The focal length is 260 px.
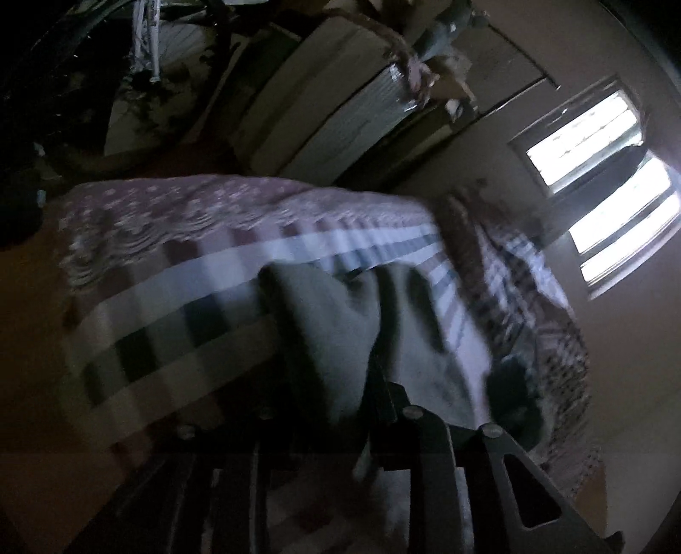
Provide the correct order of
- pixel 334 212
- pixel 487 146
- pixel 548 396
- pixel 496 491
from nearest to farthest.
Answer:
pixel 496 491 → pixel 334 212 → pixel 548 396 → pixel 487 146

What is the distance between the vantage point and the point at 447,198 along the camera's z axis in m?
0.716

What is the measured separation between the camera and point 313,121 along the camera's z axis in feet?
2.166

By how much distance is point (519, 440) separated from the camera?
1.339 ft

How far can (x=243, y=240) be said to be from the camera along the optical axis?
16.4cm

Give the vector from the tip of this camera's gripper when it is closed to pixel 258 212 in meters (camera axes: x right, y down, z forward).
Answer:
(-0.055, -0.096, 0.050)

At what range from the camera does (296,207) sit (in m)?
0.216

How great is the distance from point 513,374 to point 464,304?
0.201 m

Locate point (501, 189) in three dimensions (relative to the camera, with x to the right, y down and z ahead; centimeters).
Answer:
(82.4, -52.7, 102.7)

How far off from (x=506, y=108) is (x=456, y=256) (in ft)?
3.362

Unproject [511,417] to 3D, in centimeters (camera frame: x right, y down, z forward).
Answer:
(37.8, 25.8, 42.3)

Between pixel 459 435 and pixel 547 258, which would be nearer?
pixel 459 435

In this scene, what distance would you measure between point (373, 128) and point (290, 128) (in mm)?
301

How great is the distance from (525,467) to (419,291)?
17.9 cm

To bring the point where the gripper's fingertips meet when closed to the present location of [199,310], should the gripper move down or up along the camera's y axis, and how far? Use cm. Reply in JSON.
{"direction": "up", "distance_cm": 2.7}

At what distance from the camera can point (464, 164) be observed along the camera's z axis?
1.069 m

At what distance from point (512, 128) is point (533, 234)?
569 millimetres

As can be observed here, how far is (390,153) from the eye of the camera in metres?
1.017

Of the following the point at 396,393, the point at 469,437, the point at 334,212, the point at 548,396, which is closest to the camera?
the point at 469,437

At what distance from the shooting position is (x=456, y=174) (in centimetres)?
109.7

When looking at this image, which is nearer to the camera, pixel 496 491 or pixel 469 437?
pixel 496 491

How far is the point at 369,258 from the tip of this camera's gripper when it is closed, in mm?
170

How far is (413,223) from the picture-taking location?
50.2 centimetres

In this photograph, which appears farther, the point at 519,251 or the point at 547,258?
the point at 547,258

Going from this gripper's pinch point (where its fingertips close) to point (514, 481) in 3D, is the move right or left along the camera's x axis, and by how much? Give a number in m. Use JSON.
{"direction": "right", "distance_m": 0.051}

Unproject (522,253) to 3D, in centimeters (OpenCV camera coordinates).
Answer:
(69.0, -15.8, 77.7)

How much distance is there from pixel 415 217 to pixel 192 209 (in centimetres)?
49.3
